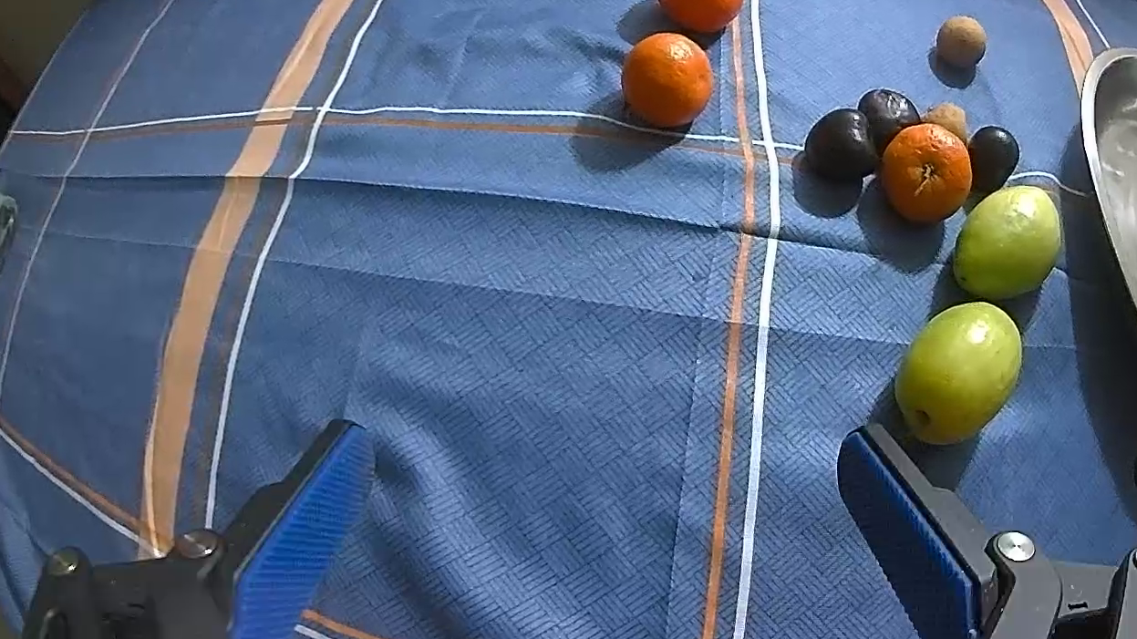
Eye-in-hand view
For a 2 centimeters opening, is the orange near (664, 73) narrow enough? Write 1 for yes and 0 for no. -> 0
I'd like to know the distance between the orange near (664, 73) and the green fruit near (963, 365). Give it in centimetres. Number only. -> 14.1
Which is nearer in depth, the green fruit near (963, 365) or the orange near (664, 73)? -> green fruit
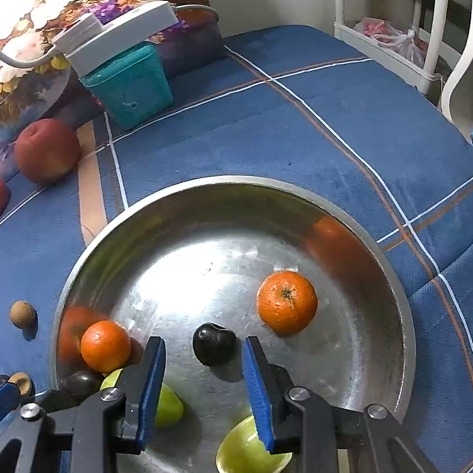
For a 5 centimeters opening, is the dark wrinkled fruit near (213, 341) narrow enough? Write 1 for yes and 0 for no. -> 1
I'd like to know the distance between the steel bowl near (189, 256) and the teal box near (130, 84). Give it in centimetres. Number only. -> 18.9
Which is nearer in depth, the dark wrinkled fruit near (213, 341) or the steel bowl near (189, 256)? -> dark wrinkled fruit
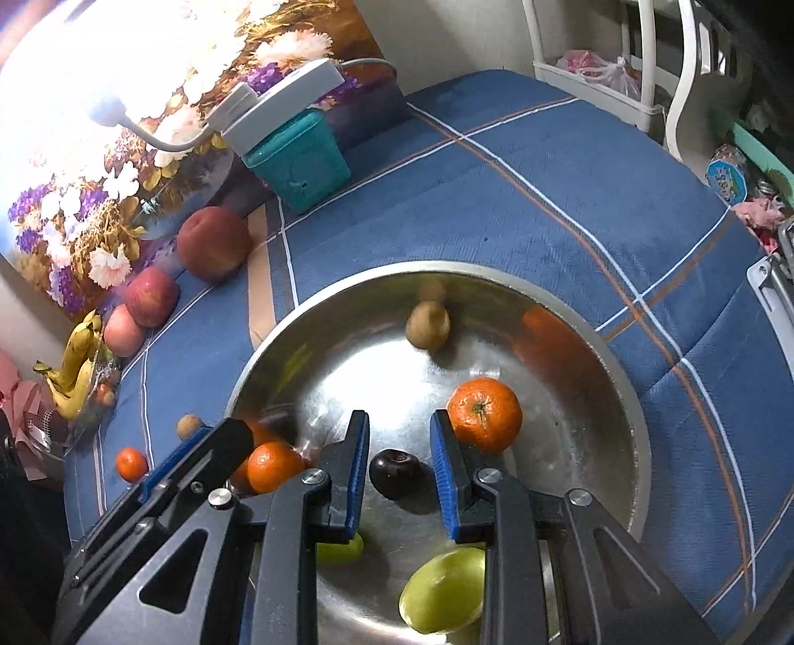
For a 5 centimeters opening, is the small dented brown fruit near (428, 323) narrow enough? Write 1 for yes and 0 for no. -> 1
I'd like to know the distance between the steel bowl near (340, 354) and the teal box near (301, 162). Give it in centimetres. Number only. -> 17.8
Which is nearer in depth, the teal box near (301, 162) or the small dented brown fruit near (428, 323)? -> small dented brown fruit
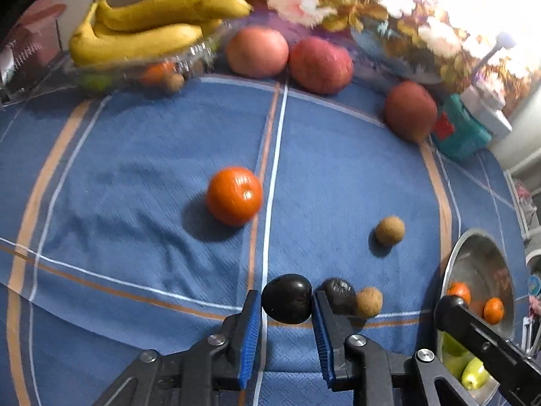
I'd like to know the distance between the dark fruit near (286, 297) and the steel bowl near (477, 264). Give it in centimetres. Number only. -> 28.0
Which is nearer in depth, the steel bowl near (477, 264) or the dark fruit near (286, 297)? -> dark fruit
